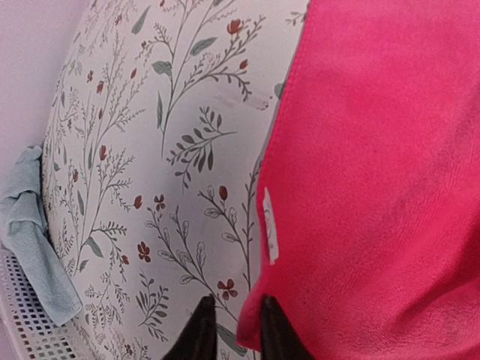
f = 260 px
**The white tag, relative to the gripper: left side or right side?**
right

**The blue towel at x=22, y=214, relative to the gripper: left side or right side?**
left

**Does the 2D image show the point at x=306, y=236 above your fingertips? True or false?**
True.

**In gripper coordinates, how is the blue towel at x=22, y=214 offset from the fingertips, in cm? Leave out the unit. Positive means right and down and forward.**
-31.0, 8.1, 16.3

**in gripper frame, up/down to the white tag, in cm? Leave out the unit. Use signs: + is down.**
-0.6

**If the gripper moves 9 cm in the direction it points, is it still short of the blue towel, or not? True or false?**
True.

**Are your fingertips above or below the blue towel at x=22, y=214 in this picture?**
Below.

